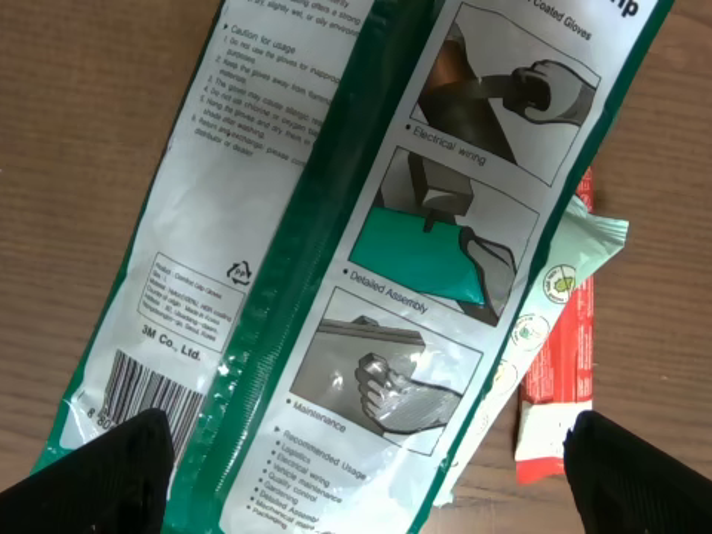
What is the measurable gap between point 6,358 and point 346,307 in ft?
0.435

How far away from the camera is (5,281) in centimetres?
17.7

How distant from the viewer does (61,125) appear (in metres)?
0.171

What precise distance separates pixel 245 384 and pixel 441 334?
0.217 feet

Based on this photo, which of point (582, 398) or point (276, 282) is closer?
point (276, 282)

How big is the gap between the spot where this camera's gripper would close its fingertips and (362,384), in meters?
0.058

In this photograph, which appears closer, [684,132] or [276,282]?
[276,282]

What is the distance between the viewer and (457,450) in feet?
0.521

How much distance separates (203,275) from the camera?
160mm

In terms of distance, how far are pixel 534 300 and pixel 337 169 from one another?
7.6cm

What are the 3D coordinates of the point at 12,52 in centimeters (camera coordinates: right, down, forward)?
(-11.9, -7.4, 16.8)

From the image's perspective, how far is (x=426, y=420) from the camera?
0.152 m

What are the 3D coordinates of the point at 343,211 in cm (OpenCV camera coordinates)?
(-0.4, -1.7, 15.0)

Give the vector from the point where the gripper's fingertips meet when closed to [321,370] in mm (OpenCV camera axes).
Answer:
(-12, -1, 60)

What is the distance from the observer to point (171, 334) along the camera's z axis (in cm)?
16.3

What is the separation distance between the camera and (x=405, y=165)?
0.146 meters

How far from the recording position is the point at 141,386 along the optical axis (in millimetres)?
167

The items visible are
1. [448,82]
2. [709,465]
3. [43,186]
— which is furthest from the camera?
[709,465]

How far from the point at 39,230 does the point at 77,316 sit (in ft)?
0.111

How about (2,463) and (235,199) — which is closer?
(235,199)

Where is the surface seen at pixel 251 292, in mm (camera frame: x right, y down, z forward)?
(-34, 8, 157)

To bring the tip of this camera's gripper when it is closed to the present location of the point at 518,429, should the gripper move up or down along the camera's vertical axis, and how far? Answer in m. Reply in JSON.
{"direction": "down", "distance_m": 0.030}

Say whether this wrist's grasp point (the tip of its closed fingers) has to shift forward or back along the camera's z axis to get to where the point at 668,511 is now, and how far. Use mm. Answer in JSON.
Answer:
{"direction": "back", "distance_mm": 30}

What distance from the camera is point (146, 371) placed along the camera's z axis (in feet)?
0.543

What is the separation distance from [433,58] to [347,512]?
0.146 m

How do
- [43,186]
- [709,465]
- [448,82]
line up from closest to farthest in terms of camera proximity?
[448,82] → [43,186] → [709,465]

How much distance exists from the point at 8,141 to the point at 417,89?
144mm
